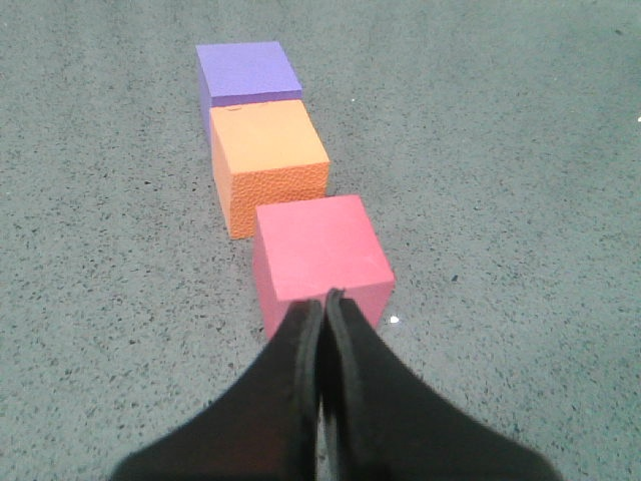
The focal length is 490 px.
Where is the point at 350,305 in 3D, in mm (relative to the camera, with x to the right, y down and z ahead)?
(7, 20, 113)

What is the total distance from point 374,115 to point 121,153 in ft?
0.669

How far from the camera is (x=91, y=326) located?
0.869 feet

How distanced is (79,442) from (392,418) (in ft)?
0.697

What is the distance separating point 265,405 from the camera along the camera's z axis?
73 mm

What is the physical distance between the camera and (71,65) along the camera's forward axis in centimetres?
41.4

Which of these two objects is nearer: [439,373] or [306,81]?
[439,373]

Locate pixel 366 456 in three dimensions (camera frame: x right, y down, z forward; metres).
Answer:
(0.006, 0.030, 0.061)

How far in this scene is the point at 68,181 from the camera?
329mm

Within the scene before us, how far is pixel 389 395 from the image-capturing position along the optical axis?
0.076m

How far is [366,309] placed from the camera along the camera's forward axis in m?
0.248

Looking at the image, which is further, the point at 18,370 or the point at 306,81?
the point at 306,81

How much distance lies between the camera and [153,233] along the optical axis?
0.310 m

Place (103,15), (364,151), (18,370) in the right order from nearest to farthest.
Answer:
(18,370), (364,151), (103,15)

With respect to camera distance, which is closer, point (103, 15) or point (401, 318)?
point (401, 318)

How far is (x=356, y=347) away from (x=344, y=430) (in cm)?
1.8

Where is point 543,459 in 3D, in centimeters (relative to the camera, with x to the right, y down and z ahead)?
(2.7, 3.0, 6.1)

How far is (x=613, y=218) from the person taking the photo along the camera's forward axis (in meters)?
0.371

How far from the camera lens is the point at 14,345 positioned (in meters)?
0.253

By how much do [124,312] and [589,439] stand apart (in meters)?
0.256

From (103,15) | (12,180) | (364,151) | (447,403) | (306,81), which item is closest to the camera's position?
(447,403)

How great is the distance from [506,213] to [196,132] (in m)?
0.240

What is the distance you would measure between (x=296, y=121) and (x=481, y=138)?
0.187 meters
